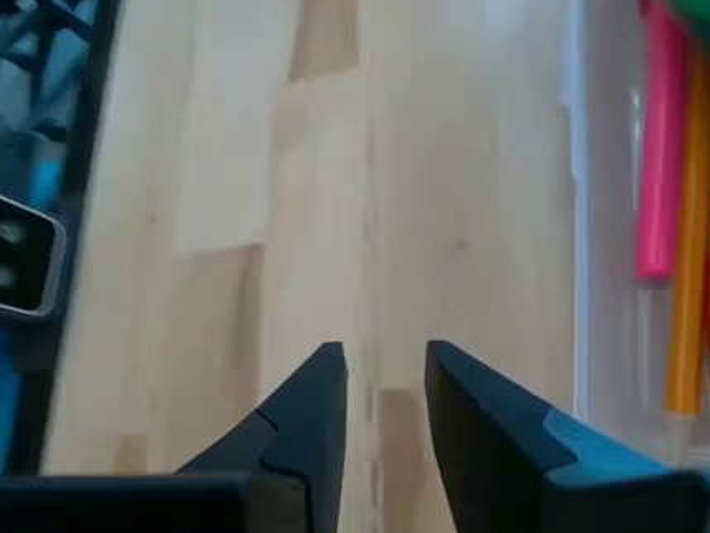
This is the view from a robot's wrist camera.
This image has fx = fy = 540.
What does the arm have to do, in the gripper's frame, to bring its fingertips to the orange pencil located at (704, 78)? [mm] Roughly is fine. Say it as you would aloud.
ninety-four millimetres right, then fifty-four millimetres up, then sixty-eight millimetres forward
